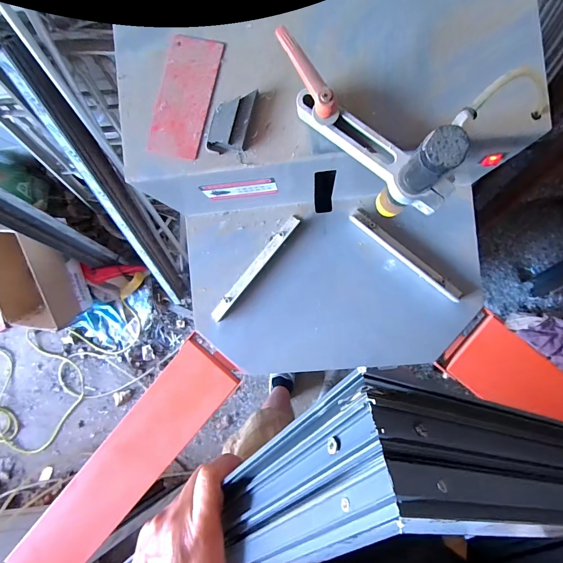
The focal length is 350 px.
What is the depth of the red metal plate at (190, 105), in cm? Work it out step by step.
Edges: (200, 38), (170, 157)
Actual size ≈ 15.1 cm
Size in pixels = √((200 - 170)² + (157 - 38)²) = 123 px
Depth = focal length × actual size / size in pixels = 350 × 15.1 / 123 = 43.0 cm
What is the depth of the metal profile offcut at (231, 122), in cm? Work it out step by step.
Edges: (257, 90), (208, 151)
Actual size ≈ 9.2 cm
Size in pixels = √((257 - 208)² + (151 - 90)²) = 78 px
Depth = focal length × actual size / size in pixels = 350 × 9.2 / 78 = 41.3 cm
